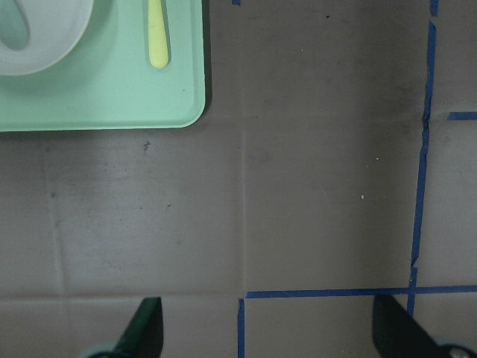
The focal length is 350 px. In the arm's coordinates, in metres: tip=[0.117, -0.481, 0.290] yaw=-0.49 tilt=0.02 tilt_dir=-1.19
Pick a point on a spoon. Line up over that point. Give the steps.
Spoon: at (13, 27)
Where the gripper would land: (246, 198)
Offset right in the picture ≈ -0.271 m
Offset up in the picture ≈ 0.213 m
Picture right, in the arm's axes = (cos(yaw), sin(yaw)) = (cos(-0.49), sin(-0.49)) = (0.882, -0.471)
Picture up, in the arm's axes = (-sin(yaw), cos(yaw)) = (0.471, 0.882)
Move = offset right × picture right + offset up × picture up = -0.271 × (0.882, -0.471) + 0.213 × (0.471, 0.882) = (-0.139, 0.316) m
Target = tip + move = (0.117, -0.481) + (-0.139, 0.316) = (-0.022, -0.165) m
Length of the move = √((-0.139)² + 0.316²) = 0.345 m
Lined up already (within 0.02 m)? 0.345 ≥ 0.02, so no
